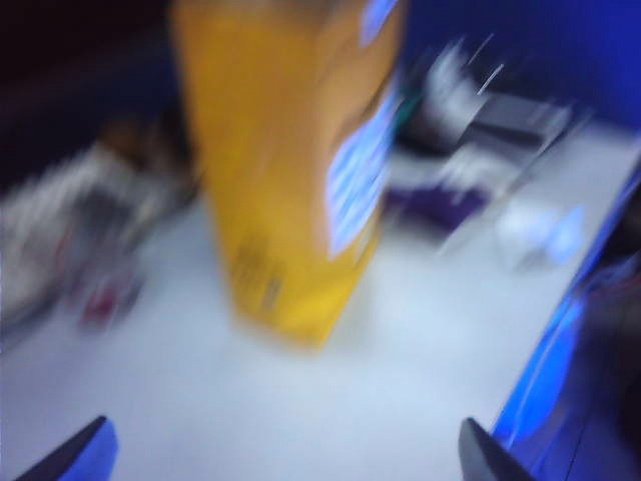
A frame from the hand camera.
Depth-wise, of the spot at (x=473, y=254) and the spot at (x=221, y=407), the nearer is the spot at (x=221, y=407).
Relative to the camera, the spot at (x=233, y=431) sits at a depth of 37 cm.
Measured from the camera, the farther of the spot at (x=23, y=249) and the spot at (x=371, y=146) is the spot at (x=23, y=249).
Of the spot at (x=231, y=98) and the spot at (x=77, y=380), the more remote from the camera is the spot at (x=77, y=380).
